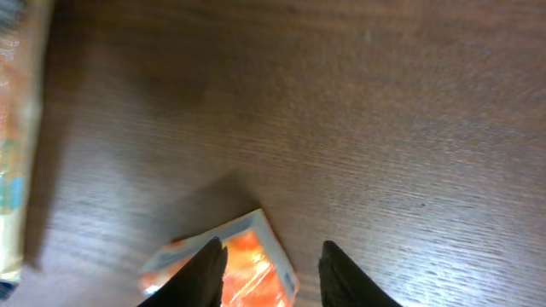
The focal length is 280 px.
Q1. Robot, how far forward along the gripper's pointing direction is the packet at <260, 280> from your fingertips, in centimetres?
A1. 2.7

